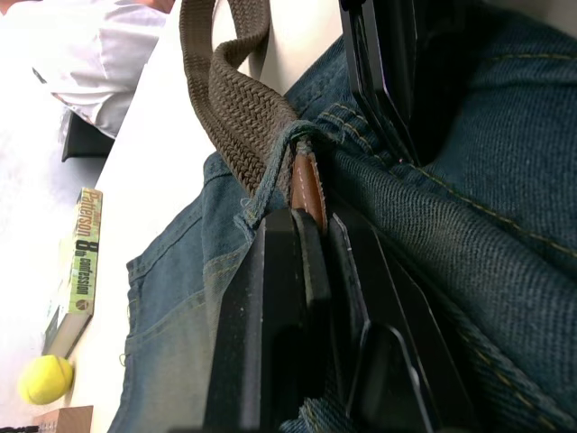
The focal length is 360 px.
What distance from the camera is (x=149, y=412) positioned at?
252mm

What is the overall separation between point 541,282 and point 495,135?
3.9cm

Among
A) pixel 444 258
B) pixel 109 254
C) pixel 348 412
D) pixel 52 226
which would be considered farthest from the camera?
pixel 52 226

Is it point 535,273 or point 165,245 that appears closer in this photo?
point 535,273

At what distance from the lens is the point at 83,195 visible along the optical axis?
24.32 inches

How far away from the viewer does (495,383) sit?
0.209 ft

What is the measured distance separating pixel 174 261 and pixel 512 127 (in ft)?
0.814

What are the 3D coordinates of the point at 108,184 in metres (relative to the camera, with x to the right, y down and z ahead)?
(-0.320, -0.057, 0.628)

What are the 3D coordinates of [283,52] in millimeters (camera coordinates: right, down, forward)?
(-3, -95, 204)

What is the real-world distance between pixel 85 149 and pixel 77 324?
0.447 metres

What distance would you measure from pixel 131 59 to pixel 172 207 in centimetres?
55.5

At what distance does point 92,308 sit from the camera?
1.606ft

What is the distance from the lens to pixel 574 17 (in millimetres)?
79

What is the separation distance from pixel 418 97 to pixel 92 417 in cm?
45.7

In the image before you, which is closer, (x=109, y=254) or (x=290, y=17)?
(x=290, y=17)

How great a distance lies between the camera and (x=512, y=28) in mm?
88

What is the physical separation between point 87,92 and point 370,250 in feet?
2.811

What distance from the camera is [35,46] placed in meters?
0.740

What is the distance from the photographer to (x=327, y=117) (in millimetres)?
129

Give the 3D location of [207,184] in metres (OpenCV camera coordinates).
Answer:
(-0.053, -0.021, 0.233)

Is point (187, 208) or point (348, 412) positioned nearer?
point (348, 412)

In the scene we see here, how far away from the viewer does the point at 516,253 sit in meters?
0.070

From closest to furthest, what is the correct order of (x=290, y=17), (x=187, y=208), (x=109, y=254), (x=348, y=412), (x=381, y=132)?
1. (x=348, y=412)
2. (x=381, y=132)
3. (x=290, y=17)
4. (x=187, y=208)
5. (x=109, y=254)
